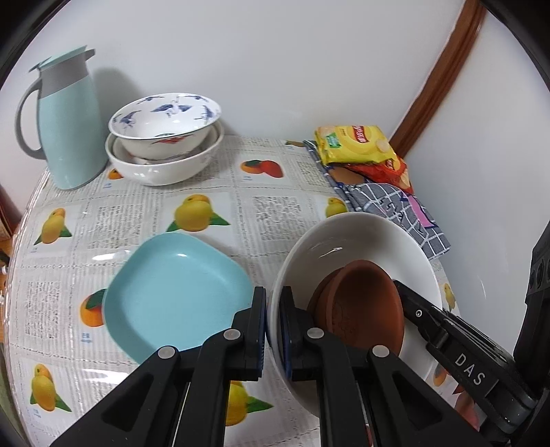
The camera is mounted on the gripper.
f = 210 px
Compute the depth of the point at (119, 178) in camera coordinates. (in mm) A rough figure will do. Don't use digits.
Answer: Two hundred seventy-six millimetres
Looking at this photo, is the point at (412, 327) or the point at (322, 361) farther from where the picture was taken?
Answer: The point at (412, 327)
Which of the point at (364, 300) and the point at (112, 341) is the camera farther from?
Answer: The point at (112, 341)
For this image, determine the depth of the point at (309, 286). (in mm) A rough figure will do. Don't use digits.
Answer: One hundred twenty-seven millimetres
How long would a straight line from the point at (309, 286) to the point at (119, 178) be, in mm? A rough figure will do. Don't use digits.
Answer: Three hundred forty-two millimetres
how far away is the point at (238, 282) from the camera in this shot
(in mm) A rough figure will do. Don't use digits.
Answer: Two hundred twelve millimetres
